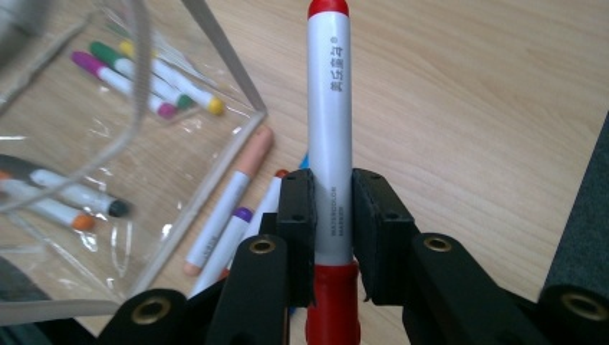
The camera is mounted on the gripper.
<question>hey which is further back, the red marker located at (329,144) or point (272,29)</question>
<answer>point (272,29)</answer>
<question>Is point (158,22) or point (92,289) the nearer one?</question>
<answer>point (92,289)</answer>
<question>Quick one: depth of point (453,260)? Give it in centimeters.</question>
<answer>6.5 cm</answer>
